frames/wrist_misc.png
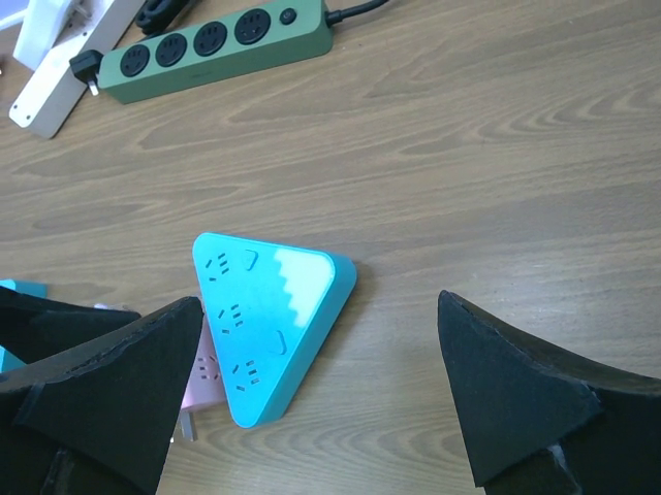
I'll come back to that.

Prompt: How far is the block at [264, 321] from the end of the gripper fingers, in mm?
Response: 141

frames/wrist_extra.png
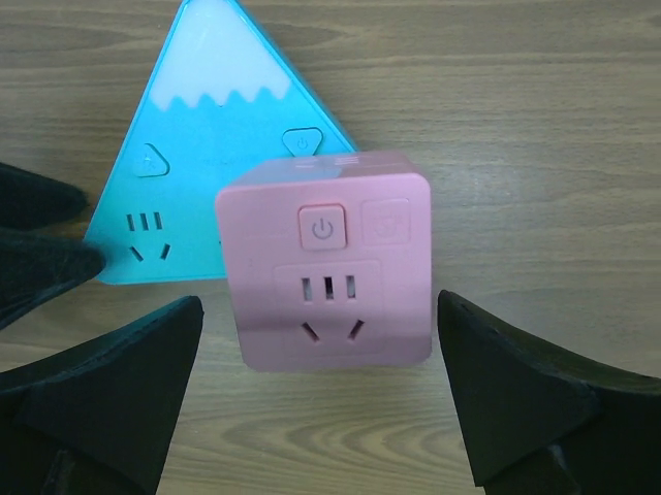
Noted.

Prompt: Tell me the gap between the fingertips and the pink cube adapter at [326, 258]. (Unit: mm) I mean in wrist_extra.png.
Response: 38

